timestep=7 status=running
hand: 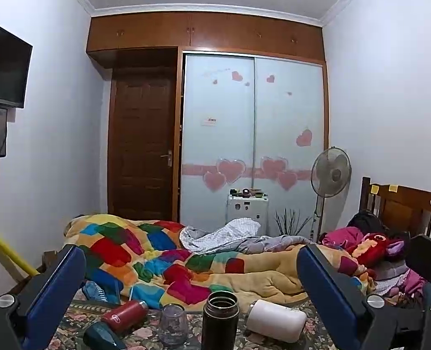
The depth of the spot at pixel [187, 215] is 2.51m.
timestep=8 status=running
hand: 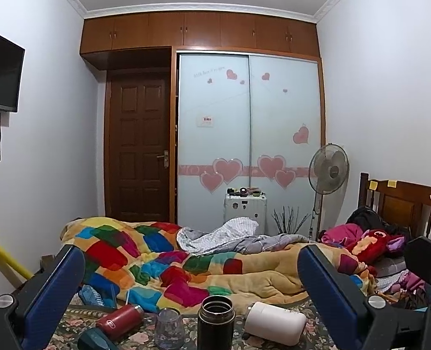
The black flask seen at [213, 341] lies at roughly 0.36m from the camera.
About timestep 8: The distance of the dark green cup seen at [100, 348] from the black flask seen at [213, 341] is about 0.24m.
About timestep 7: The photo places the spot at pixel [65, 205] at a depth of 2.10m.
